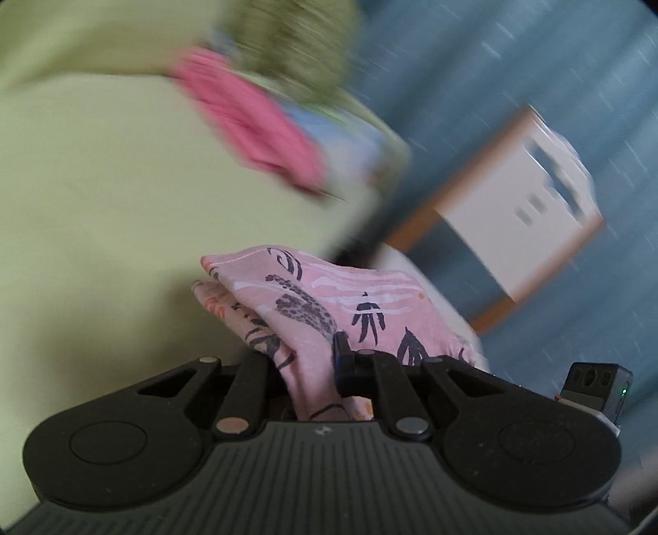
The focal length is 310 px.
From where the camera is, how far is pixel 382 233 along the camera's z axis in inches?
48.40

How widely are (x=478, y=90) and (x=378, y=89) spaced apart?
364 millimetres

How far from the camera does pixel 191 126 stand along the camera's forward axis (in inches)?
18.81

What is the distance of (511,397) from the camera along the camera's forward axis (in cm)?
6.3

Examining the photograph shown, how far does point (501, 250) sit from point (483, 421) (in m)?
0.75

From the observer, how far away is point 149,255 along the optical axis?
0.968ft

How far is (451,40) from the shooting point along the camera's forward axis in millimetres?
807

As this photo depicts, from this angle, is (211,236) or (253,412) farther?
(211,236)

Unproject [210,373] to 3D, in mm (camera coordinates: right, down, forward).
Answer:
(-34, 32, 84)

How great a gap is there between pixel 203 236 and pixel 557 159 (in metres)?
0.77

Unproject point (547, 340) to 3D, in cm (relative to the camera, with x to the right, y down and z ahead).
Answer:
(103.3, 35.0, 112.8)

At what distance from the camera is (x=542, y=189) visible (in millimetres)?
594

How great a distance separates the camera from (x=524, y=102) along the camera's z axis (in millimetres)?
813

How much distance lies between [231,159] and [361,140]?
0.39 meters

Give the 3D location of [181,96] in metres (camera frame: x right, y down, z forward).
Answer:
(-0.291, -0.343, 0.510)

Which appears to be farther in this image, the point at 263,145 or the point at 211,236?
the point at 263,145

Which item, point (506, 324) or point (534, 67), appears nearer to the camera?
point (534, 67)

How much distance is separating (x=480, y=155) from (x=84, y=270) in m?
0.75

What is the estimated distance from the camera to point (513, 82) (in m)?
0.80

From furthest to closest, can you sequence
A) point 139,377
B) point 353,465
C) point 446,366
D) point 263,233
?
point 263,233, point 139,377, point 446,366, point 353,465

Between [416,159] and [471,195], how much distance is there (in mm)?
433

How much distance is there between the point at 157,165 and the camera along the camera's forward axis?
37.2cm

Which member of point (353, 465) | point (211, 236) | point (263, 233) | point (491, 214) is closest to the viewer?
point (353, 465)
